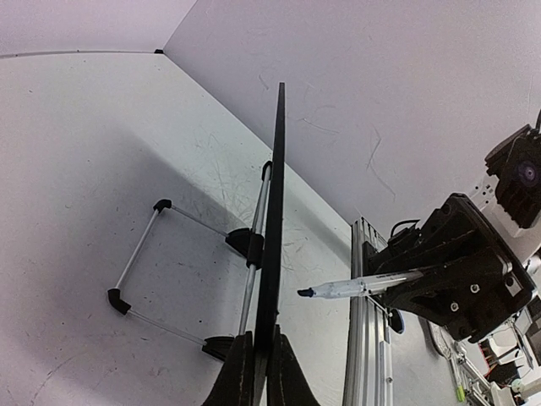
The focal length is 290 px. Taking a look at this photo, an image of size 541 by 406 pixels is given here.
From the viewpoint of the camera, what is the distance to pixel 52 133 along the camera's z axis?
0.286m

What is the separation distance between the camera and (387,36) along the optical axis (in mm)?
573

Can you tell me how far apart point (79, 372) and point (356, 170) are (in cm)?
70.1

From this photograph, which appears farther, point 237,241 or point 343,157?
point 343,157

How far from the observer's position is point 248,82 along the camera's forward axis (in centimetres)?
70.4

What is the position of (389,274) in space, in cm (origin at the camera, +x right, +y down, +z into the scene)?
(6.8, 4.2, 14.2)

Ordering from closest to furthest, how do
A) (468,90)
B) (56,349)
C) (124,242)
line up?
(56,349) → (124,242) → (468,90)

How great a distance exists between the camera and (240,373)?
0.220 ft

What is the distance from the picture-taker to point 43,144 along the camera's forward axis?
26.7 cm

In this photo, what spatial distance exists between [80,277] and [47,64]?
37.2cm

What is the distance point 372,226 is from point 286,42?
0.536 m

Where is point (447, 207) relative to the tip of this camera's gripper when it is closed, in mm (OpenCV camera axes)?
(136, -44, 89)

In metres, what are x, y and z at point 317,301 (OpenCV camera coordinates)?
(0.085, 0.163, 0.427)

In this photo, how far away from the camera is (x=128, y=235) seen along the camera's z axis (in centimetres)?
28.3

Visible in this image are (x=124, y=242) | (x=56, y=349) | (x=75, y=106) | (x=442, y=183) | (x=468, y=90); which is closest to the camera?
(x=56, y=349)

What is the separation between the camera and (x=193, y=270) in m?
0.314

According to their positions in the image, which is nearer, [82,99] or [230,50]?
[82,99]

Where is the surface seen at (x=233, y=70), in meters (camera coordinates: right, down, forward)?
(-0.078, -0.332, 0.702)

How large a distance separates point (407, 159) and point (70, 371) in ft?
2.494

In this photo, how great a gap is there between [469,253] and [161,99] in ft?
1.811

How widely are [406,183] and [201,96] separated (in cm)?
56.5

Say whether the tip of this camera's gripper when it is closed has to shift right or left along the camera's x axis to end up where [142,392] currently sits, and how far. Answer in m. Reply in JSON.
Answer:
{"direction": "left", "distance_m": 0.099}

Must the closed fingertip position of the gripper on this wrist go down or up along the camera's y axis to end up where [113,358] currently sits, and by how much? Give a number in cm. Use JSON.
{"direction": "down", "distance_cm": 8.0}

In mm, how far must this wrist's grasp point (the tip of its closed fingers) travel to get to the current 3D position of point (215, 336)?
207

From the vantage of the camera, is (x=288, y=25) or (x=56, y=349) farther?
(x=288, y=25)

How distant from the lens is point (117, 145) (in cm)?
35.8

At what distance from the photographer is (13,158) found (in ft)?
0.744
